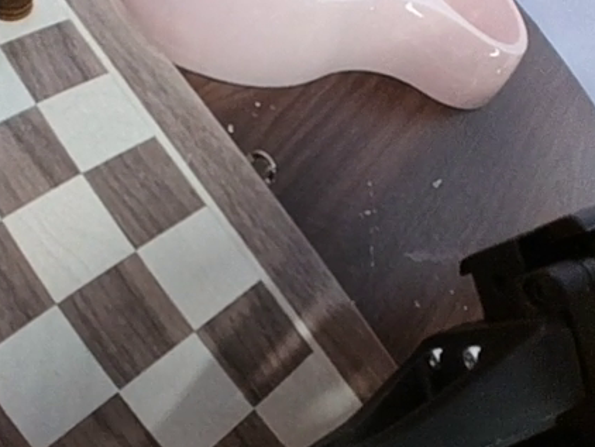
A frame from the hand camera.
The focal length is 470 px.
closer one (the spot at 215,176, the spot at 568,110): the spot at 215,176
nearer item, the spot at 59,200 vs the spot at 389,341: the spot at 59,200
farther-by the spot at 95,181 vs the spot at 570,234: 3.5 centimeters
